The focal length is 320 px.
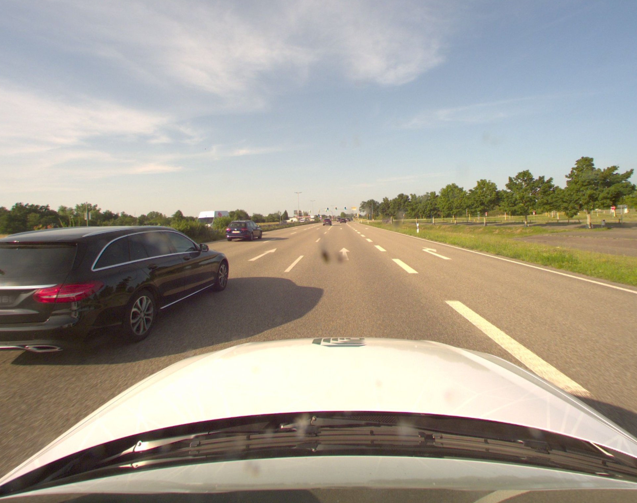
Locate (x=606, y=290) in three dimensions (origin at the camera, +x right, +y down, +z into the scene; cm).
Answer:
(570, 76, 620)

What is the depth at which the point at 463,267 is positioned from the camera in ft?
31.1

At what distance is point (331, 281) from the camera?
7.83m

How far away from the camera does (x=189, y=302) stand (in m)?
5.73

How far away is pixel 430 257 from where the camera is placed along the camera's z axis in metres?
12.0

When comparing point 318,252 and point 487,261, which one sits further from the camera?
point 318,252

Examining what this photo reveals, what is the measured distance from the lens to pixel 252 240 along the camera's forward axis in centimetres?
2342

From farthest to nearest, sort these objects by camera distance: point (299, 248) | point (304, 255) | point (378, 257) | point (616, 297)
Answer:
point (299, 248), point (304, 255), point (378, 257), point (616, 297)

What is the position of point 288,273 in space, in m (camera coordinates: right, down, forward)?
(-0.84, 0.59, 9.02)

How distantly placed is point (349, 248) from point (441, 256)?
15.7 feet

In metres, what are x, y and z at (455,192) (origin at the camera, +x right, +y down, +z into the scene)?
(27.32, -11.64, 62.10)

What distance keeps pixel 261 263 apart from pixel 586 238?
30.7 meters

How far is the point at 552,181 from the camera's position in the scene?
4302 cm

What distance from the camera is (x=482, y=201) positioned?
50773 millimetres

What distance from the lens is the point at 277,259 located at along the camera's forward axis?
12.2 metres

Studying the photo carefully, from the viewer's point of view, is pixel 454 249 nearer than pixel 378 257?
No

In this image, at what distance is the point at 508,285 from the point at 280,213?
54.9 metres

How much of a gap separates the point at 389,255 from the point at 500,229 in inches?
1734

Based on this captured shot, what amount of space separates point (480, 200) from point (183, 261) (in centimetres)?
5421

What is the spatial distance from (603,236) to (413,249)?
2443 centimetres

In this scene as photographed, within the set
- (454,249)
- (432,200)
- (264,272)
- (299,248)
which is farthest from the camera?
(432,200)

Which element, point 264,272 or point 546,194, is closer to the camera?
point 264,272

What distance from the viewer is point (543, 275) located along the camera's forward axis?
7946mm
